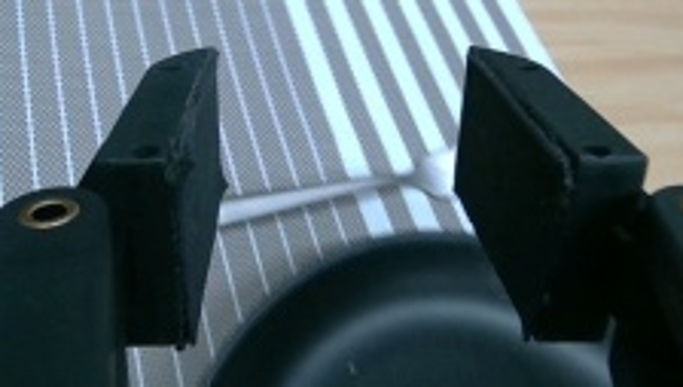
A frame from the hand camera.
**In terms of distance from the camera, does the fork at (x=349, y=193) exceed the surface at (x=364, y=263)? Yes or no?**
yes

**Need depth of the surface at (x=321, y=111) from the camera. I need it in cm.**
30.6

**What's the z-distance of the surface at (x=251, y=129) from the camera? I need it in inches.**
11.3

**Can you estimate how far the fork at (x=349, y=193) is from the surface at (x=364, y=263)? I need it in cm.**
4.8

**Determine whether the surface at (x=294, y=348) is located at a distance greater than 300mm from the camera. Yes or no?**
no

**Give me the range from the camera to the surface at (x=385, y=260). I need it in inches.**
9.9

